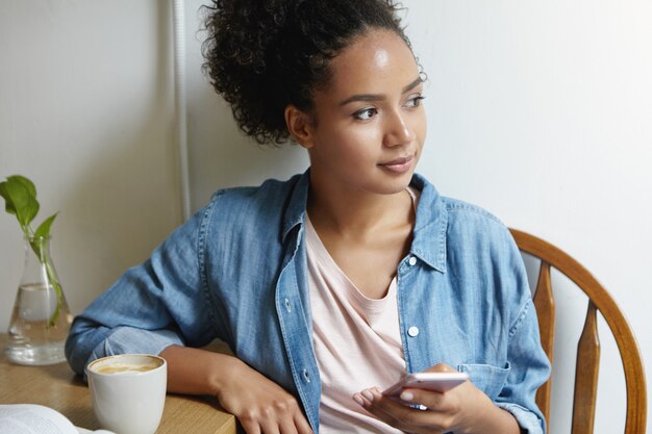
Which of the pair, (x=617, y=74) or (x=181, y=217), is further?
(x=181, y=217)

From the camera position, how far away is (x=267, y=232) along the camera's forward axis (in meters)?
1.15

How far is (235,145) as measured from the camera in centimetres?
135

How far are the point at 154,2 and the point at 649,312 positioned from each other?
1004mm

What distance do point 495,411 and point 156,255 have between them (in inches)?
21.9

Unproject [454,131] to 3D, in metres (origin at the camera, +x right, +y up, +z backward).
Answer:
(0.21, 0.14, -1.23)

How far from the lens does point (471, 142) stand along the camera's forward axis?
1.23 metres

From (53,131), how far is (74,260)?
0.25 metres

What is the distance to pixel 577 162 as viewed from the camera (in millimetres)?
1182

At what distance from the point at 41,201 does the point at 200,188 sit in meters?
0.34

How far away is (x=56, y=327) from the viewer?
129 centimetres

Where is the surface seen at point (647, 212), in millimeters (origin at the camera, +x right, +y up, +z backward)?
(502, 7, -1160)

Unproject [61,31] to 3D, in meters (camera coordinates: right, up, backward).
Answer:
(-0.50, 0.35, -1.41)

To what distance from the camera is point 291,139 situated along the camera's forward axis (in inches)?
51.2

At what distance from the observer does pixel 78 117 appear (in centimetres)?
142

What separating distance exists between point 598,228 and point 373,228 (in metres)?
0.36

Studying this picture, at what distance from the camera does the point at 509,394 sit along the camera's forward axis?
1.08 metres

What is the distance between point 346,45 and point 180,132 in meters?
0.44

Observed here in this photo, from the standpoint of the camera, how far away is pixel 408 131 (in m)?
1.02

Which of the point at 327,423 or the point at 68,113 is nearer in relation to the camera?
the point at 327,423
